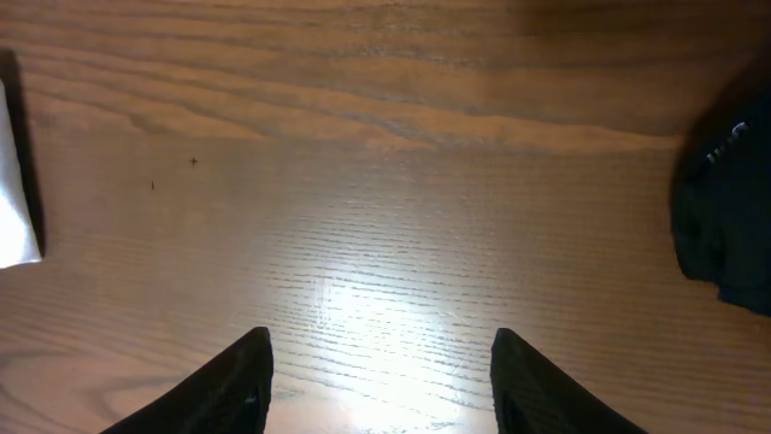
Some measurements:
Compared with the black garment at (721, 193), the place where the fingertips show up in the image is lower.
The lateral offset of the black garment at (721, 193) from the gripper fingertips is 15.1 centimeters to the right.
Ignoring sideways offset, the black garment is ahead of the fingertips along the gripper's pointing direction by 9.0 centimeters.
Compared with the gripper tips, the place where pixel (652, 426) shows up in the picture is lower.
